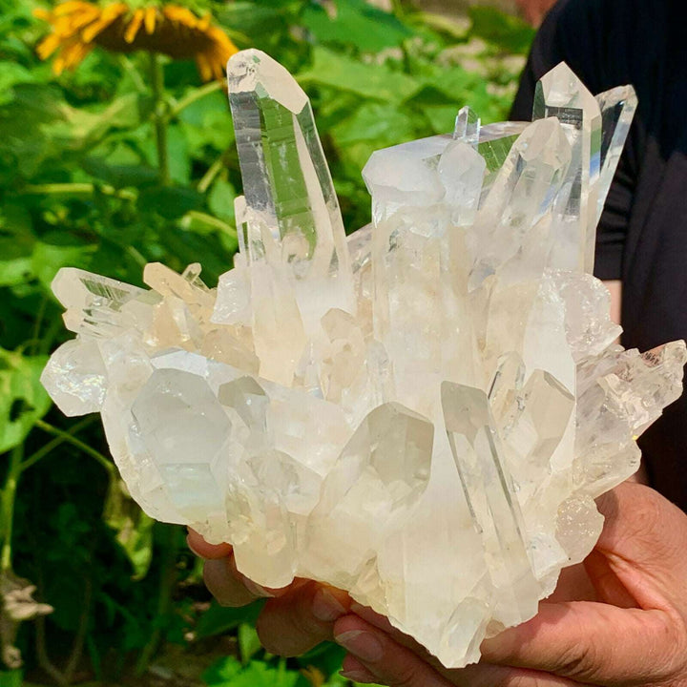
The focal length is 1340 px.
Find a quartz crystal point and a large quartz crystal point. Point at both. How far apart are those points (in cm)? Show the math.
Quartz crystal point: at (584, 160), depth ≈ 36.2 cm
Large quartz crystal point: at (290, 181), depth ≈ 36.2 cm
Gap in the image plane ≈ 8.0 cm
Depth gap = 36.2 - 36.2 = 0.0 cm
Total distance = √(gap in the image plane² + depth gap²) = √(8.0² + 0.0²) = 8.0 cm
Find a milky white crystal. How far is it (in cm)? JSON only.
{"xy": [386, 365], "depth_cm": 33.6}
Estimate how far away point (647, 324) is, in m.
0.52
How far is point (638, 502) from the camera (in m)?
0.40
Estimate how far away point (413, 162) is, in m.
0.34
